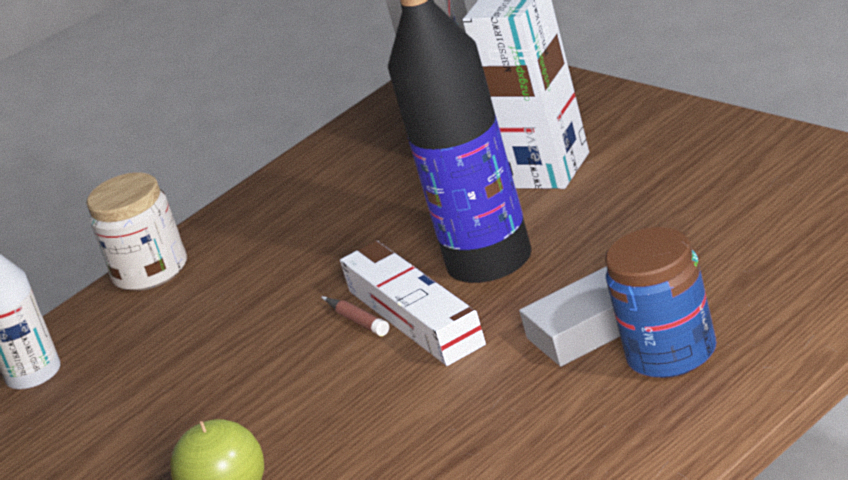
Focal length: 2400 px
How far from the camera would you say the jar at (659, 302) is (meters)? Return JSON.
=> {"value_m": 2.10}
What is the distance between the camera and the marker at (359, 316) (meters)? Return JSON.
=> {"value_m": 2.35}
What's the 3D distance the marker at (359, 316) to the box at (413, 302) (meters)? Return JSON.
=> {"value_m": 0.08}
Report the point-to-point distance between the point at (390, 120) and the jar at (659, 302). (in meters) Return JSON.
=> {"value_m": 0.68}
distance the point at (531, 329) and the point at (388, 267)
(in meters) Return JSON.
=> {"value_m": 0.19}
